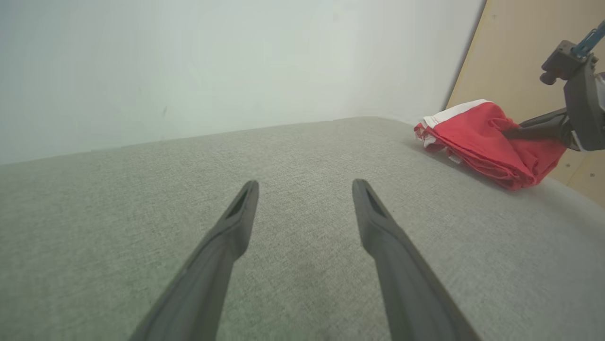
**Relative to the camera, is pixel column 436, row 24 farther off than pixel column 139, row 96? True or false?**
true

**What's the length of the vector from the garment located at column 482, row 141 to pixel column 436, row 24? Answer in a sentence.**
I'd say 0.804 meters.

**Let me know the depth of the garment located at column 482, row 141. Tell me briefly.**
Estimated at 0.337 meters.

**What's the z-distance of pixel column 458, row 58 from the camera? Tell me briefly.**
About 1.060 meters.

